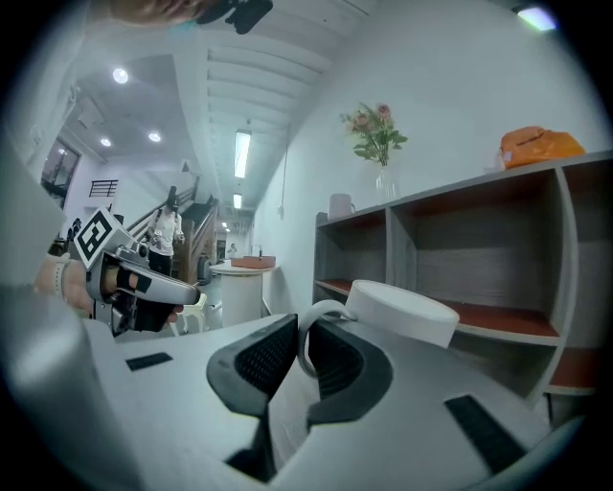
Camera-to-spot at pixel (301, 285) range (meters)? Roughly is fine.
1.00 m.
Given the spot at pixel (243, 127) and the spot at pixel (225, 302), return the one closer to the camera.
The spot at pixel (225, 302).
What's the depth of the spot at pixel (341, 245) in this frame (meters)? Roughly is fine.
0.60 m.
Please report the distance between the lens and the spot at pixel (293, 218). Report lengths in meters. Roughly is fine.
1.23 m.
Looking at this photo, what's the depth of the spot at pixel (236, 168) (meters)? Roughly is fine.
2.27 m.
